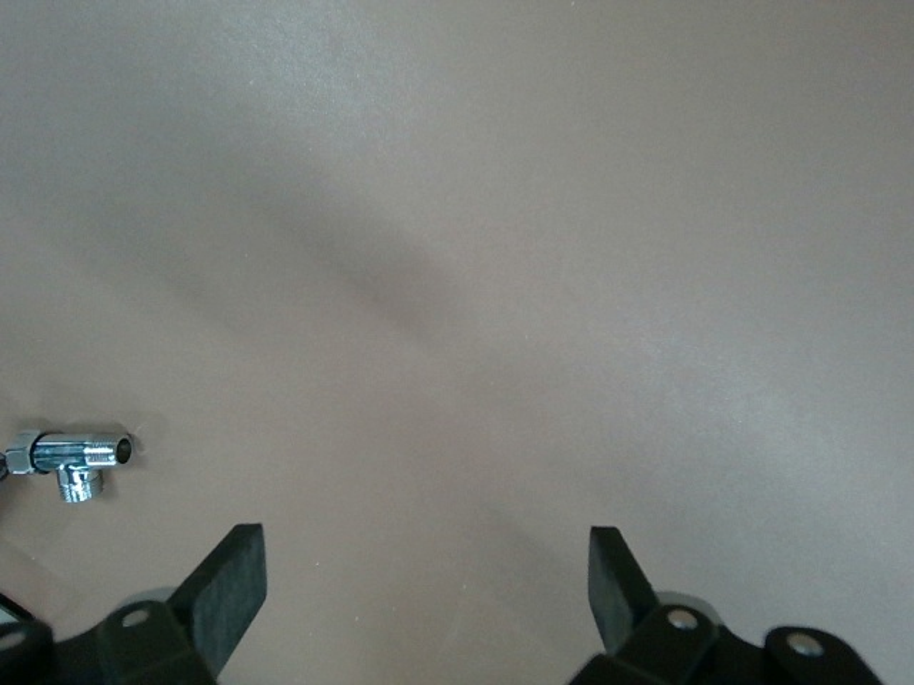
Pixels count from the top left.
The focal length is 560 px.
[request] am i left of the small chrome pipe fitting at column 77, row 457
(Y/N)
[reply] N
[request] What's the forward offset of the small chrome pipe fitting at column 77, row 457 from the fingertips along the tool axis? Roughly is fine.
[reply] Approximately 0.13 meters
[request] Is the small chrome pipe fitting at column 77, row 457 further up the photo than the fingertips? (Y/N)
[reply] Y
